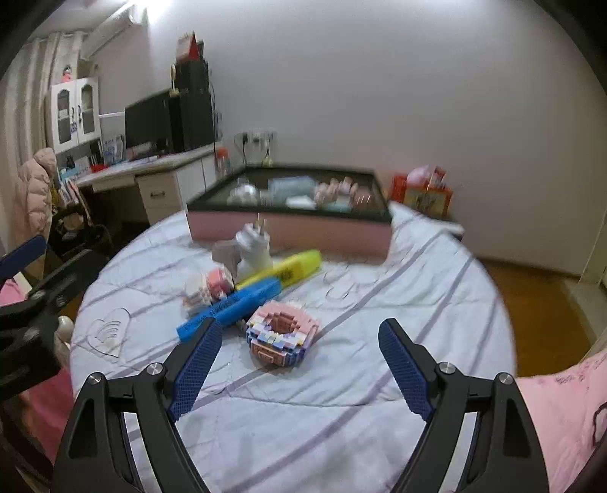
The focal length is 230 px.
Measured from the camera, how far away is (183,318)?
7.81 inches

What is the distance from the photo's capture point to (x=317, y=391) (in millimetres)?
145

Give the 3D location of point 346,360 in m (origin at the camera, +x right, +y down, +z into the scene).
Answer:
(0.036, 0.077, 0.165)

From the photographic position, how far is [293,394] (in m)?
0.14

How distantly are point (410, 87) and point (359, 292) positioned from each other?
1374 mm

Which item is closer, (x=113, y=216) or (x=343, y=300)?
(x=343, y=300)

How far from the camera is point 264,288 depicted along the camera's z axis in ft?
0.65

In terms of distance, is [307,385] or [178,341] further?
[178,341]

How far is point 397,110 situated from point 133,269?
1416mm

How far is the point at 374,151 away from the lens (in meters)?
1.22

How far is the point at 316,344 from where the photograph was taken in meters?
0.18

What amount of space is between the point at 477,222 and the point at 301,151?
4.302 feet

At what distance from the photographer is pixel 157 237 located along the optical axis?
32.6 cm

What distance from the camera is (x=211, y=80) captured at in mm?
1107

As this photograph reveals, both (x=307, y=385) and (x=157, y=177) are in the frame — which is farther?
(x=157, y=177)

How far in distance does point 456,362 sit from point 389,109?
1369 mm

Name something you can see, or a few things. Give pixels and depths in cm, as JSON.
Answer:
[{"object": "blue highlighter", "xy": [231, 305], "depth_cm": 18.7}, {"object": "striped pale quilt", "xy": [342, 417], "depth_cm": 12.6}, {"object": "brick-built doughnut", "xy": [283, 336], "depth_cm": 16.3}, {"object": "yellow highlighter", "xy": [285, 267], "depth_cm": 23.6}, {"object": "pink-sided box", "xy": [292, 233], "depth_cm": 28.8}]

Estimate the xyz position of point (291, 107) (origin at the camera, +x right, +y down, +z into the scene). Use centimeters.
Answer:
(-4.1, -89.4, 116.7)
